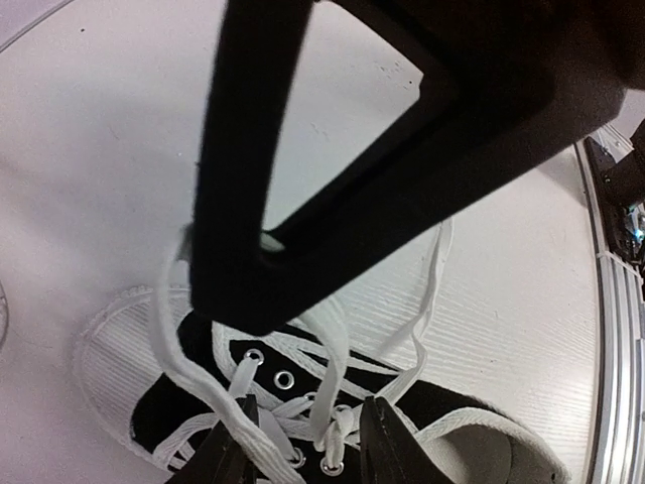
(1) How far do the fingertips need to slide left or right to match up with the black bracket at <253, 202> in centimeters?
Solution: 0.8 cm to the left
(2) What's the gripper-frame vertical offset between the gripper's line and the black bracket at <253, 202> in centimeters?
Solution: 7.2 cm up
